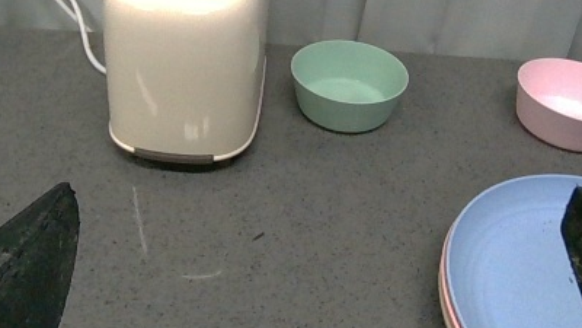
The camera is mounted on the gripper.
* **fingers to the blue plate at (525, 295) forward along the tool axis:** 20.9 centimetres
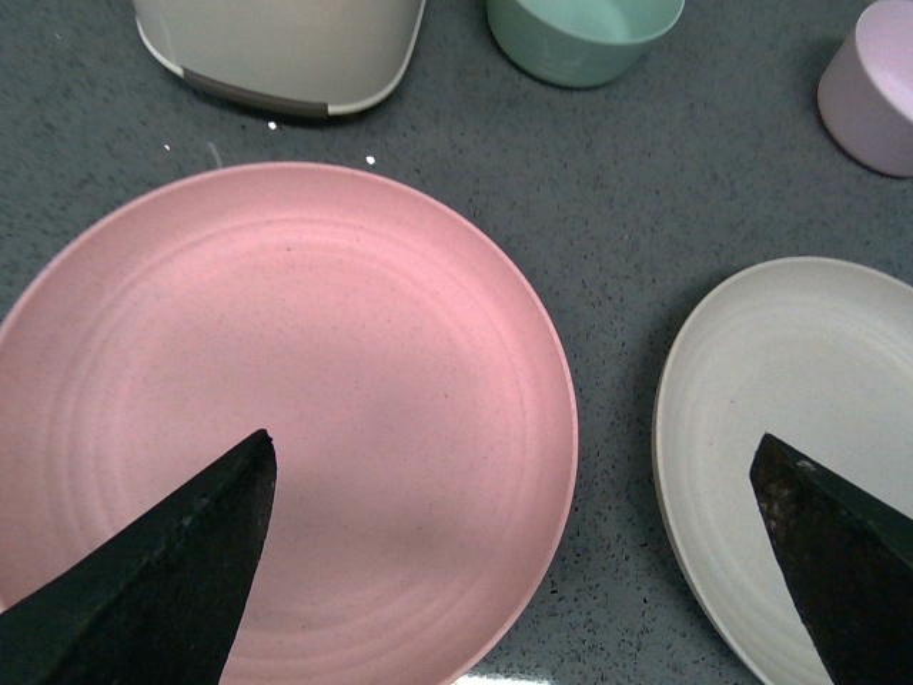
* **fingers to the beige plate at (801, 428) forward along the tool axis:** 14.5 centimetres
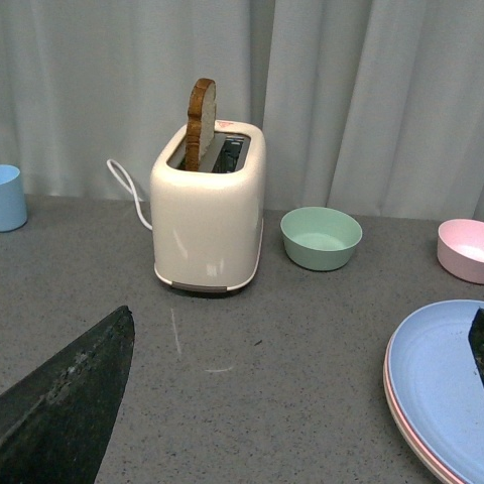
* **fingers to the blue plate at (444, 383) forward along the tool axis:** 20.8 centimetres
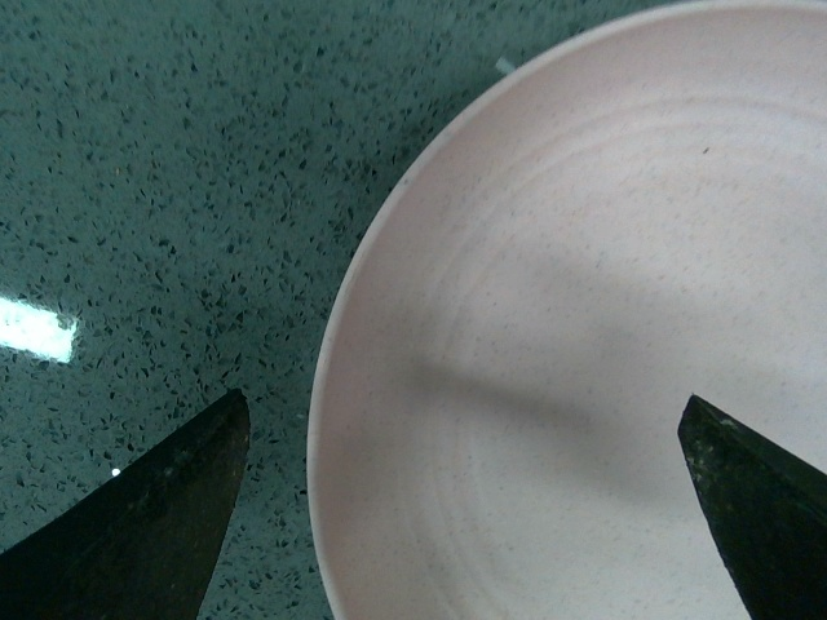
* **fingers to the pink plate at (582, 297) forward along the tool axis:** 4.9 centimetres
